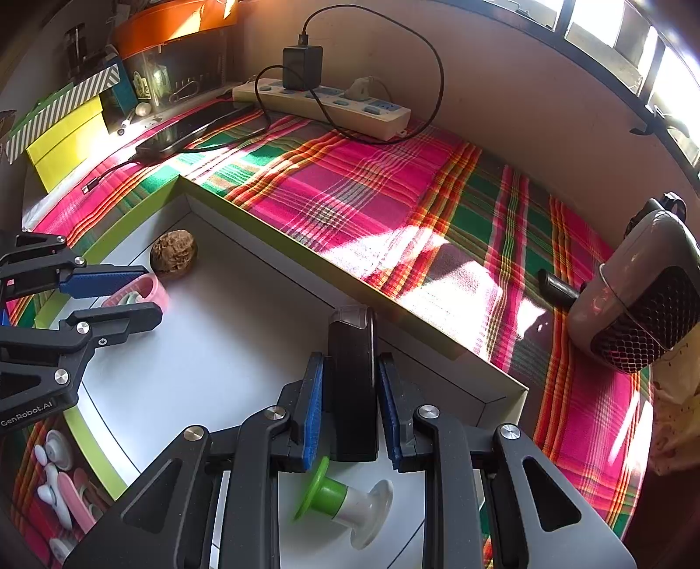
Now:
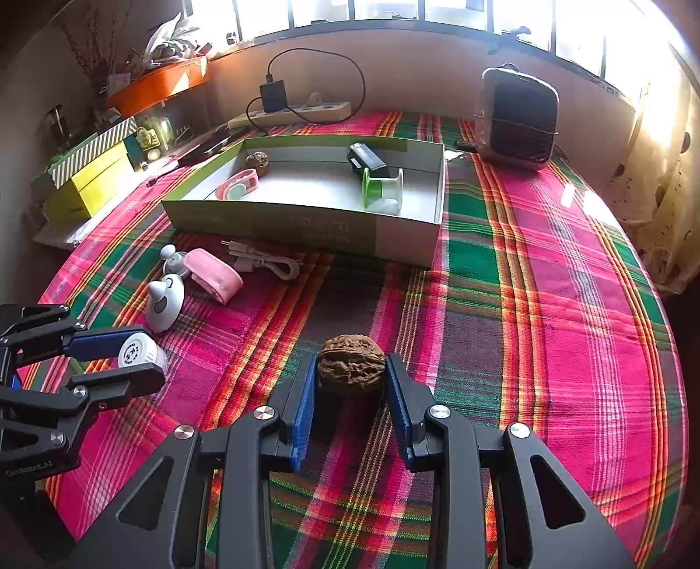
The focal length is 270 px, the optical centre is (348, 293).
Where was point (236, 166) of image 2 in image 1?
[162, 226]
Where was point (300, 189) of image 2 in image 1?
[218, 371]
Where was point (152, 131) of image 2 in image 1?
[144, 81]
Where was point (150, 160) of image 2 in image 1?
[137, 116]
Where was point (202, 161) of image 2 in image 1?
[158, 161]
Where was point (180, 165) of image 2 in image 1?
[134, 158]
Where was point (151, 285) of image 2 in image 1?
out of view
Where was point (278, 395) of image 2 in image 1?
on the gripper
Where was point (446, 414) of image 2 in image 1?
on the gripper
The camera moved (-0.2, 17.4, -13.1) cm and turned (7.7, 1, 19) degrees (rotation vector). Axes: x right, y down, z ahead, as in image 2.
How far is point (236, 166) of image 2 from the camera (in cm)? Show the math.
Match in image 1: (162, 226)
Lens distortion: too large to triangulate
Estimated depth ≈ 28.4 cm
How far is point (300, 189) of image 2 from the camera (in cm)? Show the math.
Match in image 1: (218, 371)
Lens distortion: too large to triangulate
Estimated depth ≈ 24.2 cm
